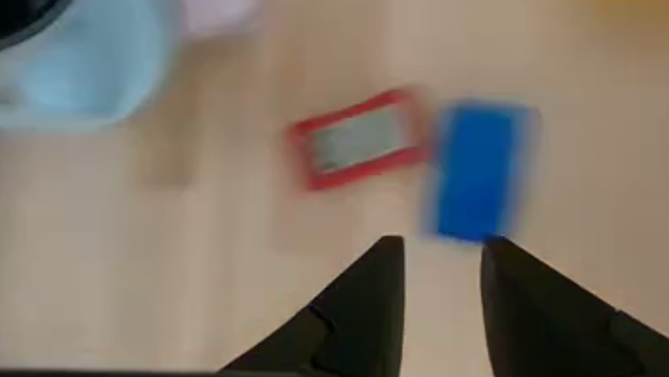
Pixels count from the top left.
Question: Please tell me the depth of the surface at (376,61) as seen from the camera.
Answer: 27.7 centimetres

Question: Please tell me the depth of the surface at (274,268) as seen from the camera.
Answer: 29.9 centimetres

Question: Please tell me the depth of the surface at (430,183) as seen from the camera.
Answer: 27.0 centimetres

